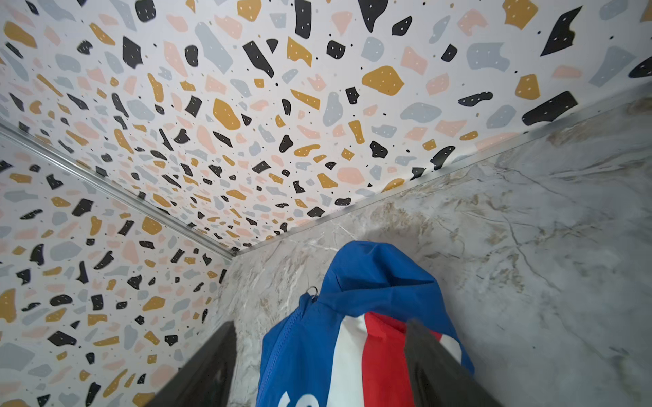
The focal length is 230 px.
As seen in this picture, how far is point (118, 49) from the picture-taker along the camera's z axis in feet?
1.394

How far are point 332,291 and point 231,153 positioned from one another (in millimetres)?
392

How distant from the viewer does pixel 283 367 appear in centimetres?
26.6

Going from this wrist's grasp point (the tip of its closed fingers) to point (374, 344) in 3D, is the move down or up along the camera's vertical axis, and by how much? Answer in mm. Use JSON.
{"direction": "down", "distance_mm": 82}

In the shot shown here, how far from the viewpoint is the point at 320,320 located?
276 millimetres

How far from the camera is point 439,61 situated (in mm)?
326

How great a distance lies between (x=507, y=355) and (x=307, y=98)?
0.425m

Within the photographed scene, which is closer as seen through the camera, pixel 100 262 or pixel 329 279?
pixel 329 279

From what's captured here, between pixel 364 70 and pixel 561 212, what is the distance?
0.305m

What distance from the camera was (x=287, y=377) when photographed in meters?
0.257

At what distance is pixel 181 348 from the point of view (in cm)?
78.3

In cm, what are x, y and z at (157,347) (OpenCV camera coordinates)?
(-53.1, 44.4, 74.2)

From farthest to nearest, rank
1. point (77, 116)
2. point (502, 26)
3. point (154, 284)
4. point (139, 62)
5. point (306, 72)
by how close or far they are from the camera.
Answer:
point (154, 284) > point (77, 116) > point (139, 62) > point (306, 72) > point (502, 26)

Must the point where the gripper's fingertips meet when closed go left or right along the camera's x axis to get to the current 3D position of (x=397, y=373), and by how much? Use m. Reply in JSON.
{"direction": "right", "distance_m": 0.069}

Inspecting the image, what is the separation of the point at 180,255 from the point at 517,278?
970 millimetres

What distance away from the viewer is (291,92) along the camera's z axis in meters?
0.411

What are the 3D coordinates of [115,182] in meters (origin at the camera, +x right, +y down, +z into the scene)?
(-0.689, -0.058, 0.765)

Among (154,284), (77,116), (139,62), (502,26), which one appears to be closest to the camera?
(502,26)

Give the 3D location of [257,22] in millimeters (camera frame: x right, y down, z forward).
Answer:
(-96, -254, 345)

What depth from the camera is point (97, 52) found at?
43.8 centimetres

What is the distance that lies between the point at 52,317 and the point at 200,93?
2.339 ft

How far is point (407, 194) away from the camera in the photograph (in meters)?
0.446

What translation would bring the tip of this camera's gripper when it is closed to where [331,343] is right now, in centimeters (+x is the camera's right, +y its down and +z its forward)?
(1.3, 9.9, 16.2)

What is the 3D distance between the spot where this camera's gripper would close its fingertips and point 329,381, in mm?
194

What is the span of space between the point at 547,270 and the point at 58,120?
1.032m

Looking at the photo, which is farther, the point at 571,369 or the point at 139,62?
the point at 139,62
